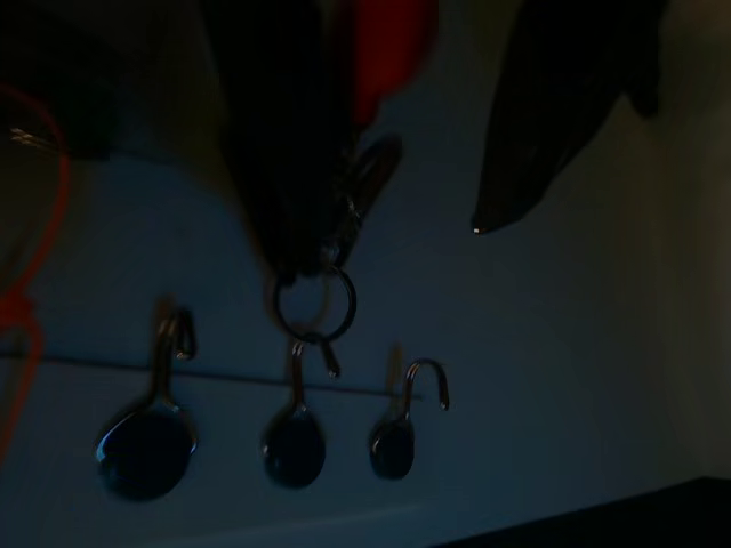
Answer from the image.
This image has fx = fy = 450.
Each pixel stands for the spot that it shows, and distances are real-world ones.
The point at x=316, y=397 lies at a distance from the point at x=200, y=470 of about 0.039 meters.
The distance between the lens and the point at x=514, y=206 is 0.092 meters.
In this image, the depth of the point at x=182, y=501 is roughly 0.111 meters.
